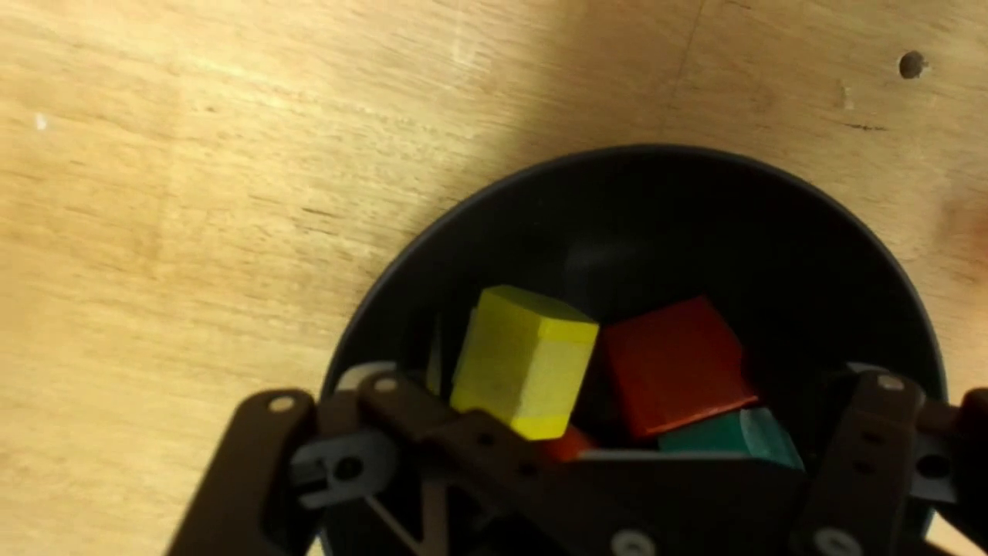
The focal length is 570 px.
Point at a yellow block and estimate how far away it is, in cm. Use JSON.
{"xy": [529, 338], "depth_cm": 16.2}
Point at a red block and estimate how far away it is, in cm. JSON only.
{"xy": [670, 348], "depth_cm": 19.2}
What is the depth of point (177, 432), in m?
0.207
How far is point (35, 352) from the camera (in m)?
0.199
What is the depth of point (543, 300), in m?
0.190
